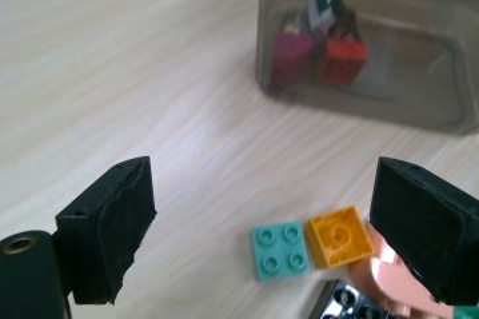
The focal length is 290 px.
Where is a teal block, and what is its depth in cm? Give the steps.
Location: (279, 242)
Edge pixels: (276, 225), (283, 276)
Size in the image = √((283 - 276)² + (276 - 225)²) = 51 px
Actual size ≈ 3.0 cm
Distance from the camera = focal length × actual size / size in the image = 290 × 3.0 / 51 = 17.1 cm
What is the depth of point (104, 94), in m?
0.24
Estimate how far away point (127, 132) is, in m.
0.23
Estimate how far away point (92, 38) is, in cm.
26.8
